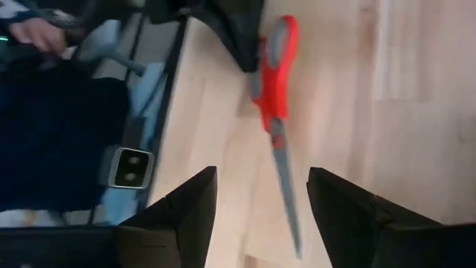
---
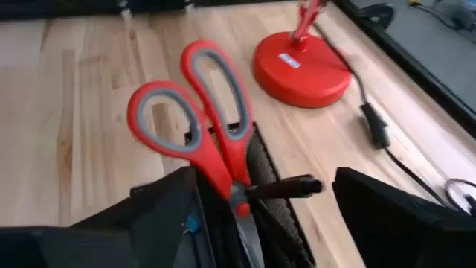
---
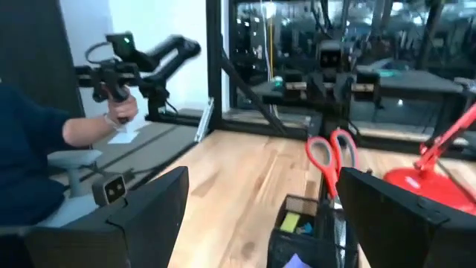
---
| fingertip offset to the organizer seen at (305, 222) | 9 centimetres right, 22 centimetres down, 22 centimetres forward. |
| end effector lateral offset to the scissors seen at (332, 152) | 12 centimetres right. |
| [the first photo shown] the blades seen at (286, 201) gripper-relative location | 3 centimetres right, 7 centimetres down, 8 centimetres forward. |
